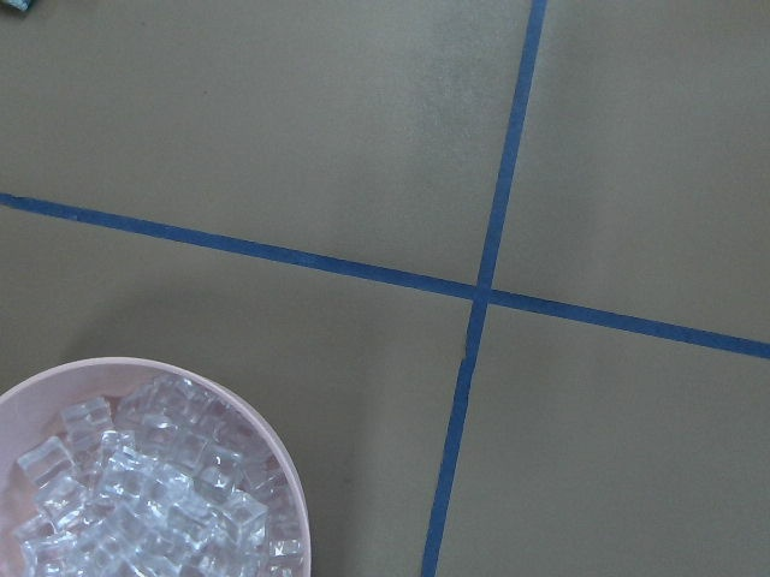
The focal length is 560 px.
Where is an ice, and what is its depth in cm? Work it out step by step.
Position in the image: (49, 459)
Edge pixels: (37, 447), (55, 475)
Apparent span = sqrt((55 - 37)^2 + (475 - 447)^2) = 33 px
Real span: about 2.1 cm
Distance from the camera = focal length * real span / apparent span = 560 * 2.1 / 33 = 35.6 cm
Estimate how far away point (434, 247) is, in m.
0.38
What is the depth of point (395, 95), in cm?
39.0
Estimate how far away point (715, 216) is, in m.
0.37
